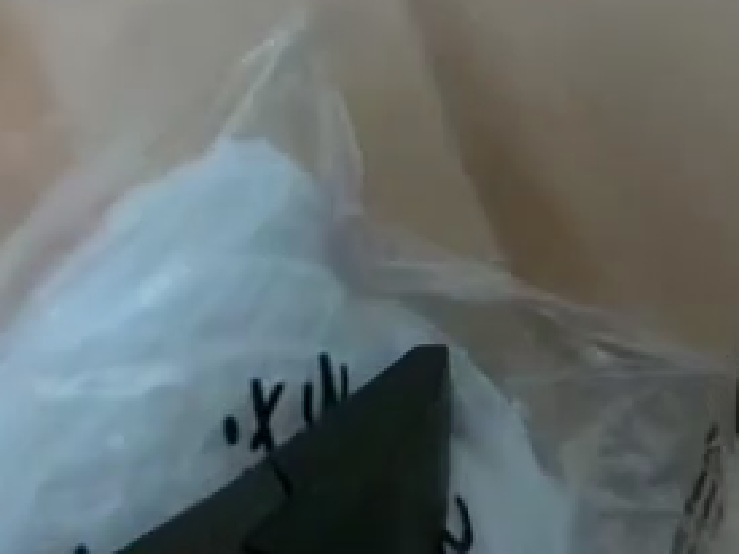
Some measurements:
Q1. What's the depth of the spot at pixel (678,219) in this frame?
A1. 3.8 inches

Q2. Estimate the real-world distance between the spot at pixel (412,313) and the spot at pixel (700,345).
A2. 1.4 inches

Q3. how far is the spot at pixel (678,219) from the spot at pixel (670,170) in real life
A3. 0.2 inches

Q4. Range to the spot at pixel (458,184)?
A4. 3.9 inches

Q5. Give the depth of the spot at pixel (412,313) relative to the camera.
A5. 4.1 inches

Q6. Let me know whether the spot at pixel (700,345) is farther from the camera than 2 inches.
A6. yep

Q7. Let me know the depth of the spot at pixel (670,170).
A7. 3.7 inches

